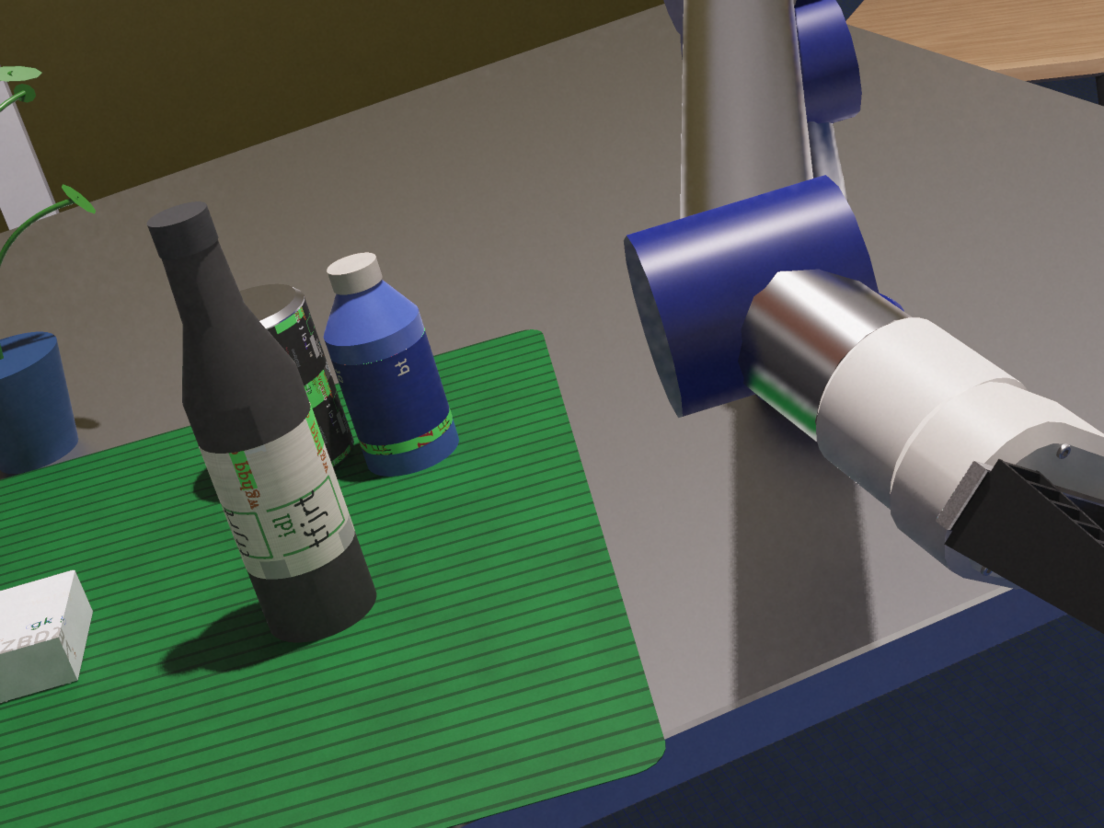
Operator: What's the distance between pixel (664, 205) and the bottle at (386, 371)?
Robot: 15.9 inches
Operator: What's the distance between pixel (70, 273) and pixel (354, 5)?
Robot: 117.4 inches
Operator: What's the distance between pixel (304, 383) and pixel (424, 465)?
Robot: 3.5 inches
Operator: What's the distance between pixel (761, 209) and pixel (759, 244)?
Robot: 0.7 inches
